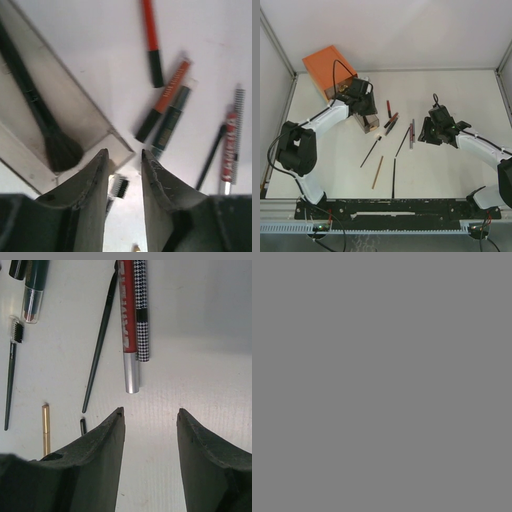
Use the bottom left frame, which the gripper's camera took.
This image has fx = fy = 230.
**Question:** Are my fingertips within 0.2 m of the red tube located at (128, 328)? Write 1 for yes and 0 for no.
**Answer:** 1

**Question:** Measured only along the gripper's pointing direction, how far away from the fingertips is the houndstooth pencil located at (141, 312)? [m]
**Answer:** roughly 0.086 m

